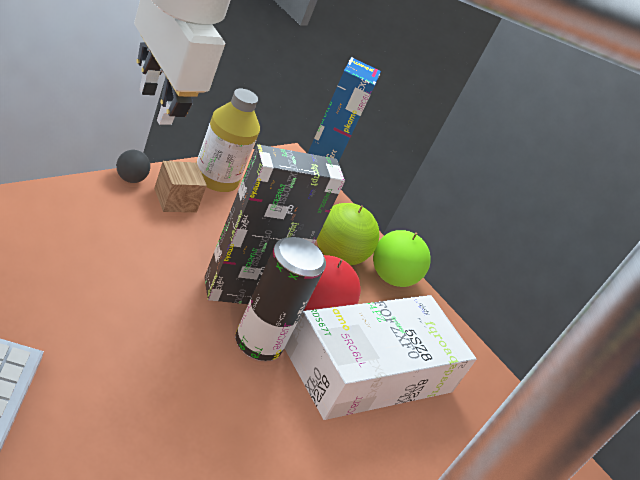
So how far away from us is the spot at x=579, y=1 in this picture?
A: 40.5 cm B: 88.8 cm C: 18.4 cm D: 8.4 cm
A: 40.5 cm
So how far away from us is the bottle near x=229, y=142 in this picture?
A: 52.9 cm B: 100.3 cm
B: 100.3 cm
So how far away from us is the spot at x=160, y=177 in this picture?
A: 55.9 cm B: 98.9 cm
B: 98.9 cm
So how far away from us is the spot at x=132, y=105 in this picture?
A: 144.0 cm B: 283.0 cm
A: 144.0 cm
So how far away from us is the box near x=269, y=216 in this picture?
A: 164.2 cm B: 59.4 cm C: 117.0 cm D: 83.4 cm
D: 83.4 cm
So how far away from us is the ball near x=133, y=166 in this picture?
A: 142.1 cm B: 207.8 cm C: 303.7 cm D: 97.2 cm
D: 97.2 cm
